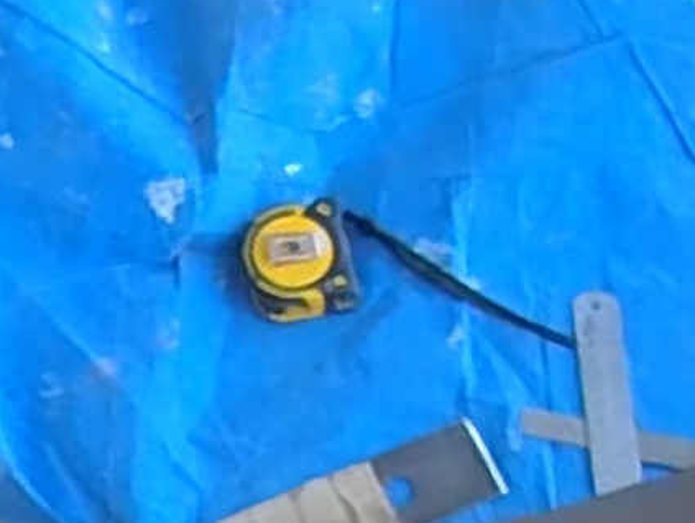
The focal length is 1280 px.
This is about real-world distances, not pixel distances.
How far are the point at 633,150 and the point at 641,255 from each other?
7.0 cm

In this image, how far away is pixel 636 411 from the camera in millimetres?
756

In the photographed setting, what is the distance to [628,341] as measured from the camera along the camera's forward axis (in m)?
0.779

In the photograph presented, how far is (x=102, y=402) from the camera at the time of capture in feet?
2.382

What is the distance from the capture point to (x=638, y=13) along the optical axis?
840 millimetres

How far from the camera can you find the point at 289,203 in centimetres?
78.5

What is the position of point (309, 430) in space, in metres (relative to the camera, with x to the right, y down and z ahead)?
(-0.022, 0.099, 0.745)

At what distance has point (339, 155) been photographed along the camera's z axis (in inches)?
31.99

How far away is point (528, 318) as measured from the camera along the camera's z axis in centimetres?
78.3

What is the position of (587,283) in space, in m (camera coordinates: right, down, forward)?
(0.149, 0.014, 0.798)

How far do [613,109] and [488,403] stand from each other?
0.214 m

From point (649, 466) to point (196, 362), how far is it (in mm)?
270

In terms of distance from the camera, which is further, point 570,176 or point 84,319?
point 570,176

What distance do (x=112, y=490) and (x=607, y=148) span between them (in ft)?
1.230

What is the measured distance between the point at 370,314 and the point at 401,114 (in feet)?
0.450

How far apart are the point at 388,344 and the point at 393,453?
0.070 meters

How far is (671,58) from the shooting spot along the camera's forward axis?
2.761 feet

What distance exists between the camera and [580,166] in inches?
32.21

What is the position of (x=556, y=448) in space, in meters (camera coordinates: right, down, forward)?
(0.122, 0.109, 0.744)
